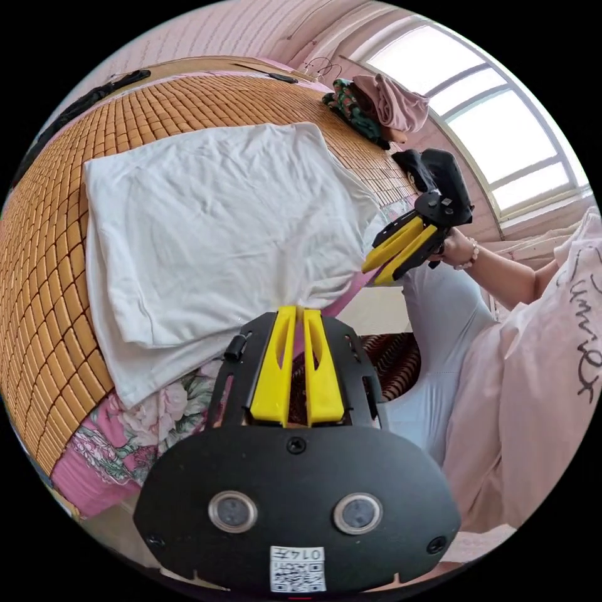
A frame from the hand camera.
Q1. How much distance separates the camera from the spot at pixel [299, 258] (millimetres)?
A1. That's 234 millimetres.

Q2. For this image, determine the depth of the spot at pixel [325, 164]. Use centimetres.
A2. The camera is 30.5 centimetres from the spot at pixel [325, 164].

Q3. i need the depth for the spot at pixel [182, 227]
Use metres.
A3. Maybe 0.167 metres.

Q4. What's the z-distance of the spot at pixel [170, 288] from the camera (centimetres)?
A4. It's roughly 15.5 centimetres from the lens.

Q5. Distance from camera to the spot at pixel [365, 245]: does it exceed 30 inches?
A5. No.

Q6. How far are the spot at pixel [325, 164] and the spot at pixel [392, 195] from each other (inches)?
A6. 10.9 inches

